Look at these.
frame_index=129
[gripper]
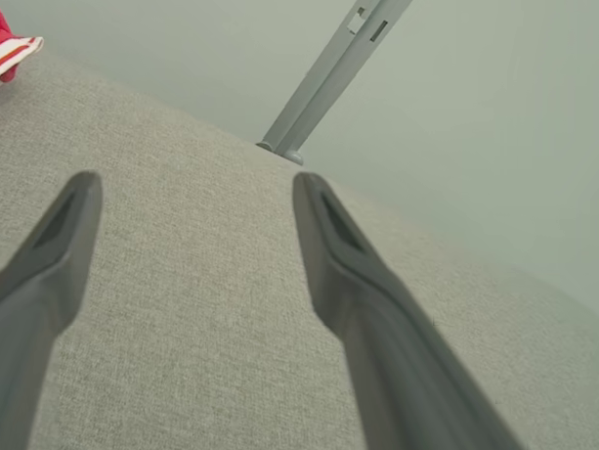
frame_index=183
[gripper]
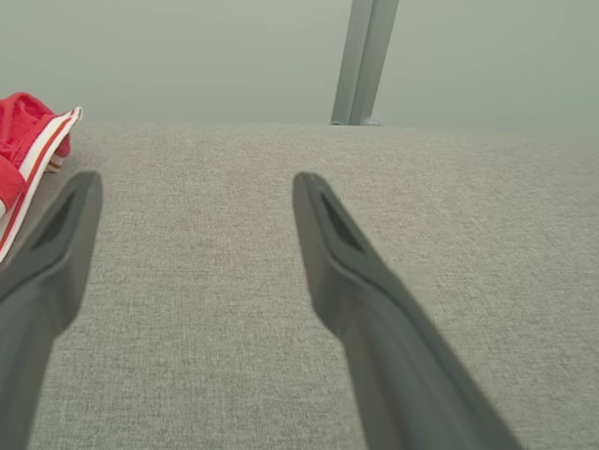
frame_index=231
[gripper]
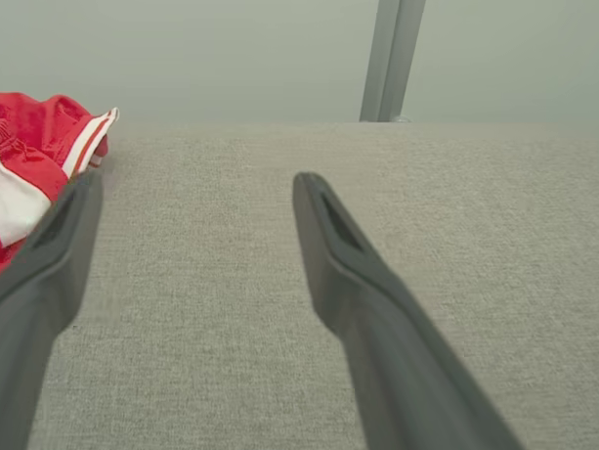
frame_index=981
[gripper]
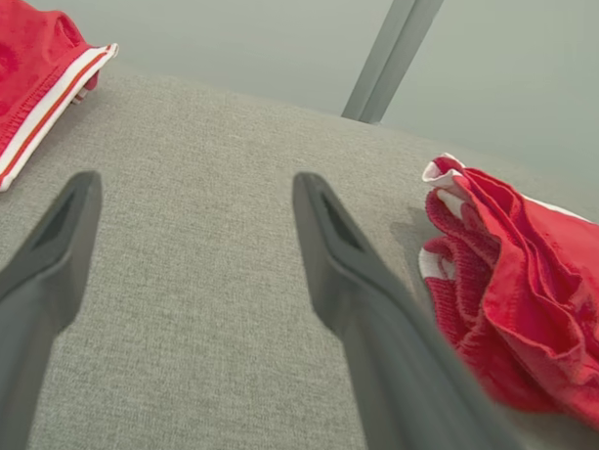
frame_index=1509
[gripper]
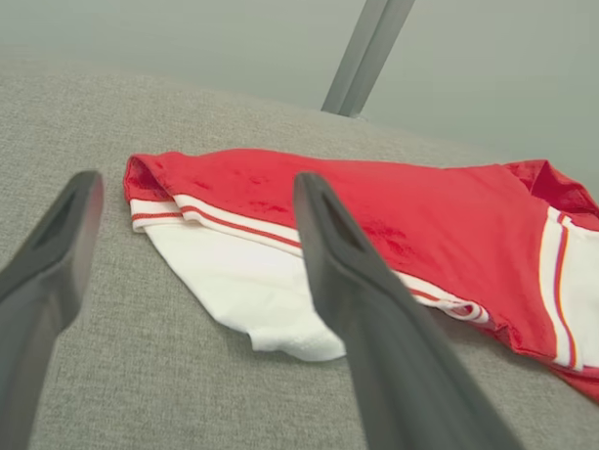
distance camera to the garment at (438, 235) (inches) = 12.0
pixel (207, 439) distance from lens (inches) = 7.5
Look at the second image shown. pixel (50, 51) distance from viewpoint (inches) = 21.6
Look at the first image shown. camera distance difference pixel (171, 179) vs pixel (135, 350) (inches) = 4.2
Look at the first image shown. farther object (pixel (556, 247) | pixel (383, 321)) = pixel (556, 247)
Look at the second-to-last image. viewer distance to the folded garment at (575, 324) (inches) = 9.7
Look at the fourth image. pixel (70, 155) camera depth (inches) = 10.8
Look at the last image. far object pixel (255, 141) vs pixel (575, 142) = pixel (575, 142)
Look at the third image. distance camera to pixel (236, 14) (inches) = 22.8
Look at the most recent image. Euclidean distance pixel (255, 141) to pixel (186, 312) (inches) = 6.7
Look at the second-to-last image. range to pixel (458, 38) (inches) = 25.4
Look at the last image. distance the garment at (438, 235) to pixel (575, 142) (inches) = 23.9
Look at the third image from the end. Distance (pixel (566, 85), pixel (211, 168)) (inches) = 23.1
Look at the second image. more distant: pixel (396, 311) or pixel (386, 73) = pixel (386, 73)
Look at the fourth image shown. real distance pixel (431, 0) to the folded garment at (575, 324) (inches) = 19.0
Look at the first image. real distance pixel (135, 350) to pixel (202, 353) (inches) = 1.5
